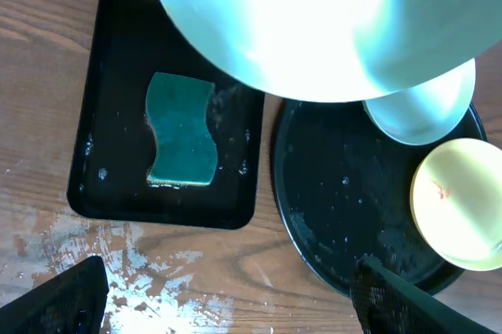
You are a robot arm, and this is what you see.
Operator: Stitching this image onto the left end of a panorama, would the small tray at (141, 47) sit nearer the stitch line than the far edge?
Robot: No.
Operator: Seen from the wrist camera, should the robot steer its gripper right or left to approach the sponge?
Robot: Left.
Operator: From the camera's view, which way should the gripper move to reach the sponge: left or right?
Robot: Left.
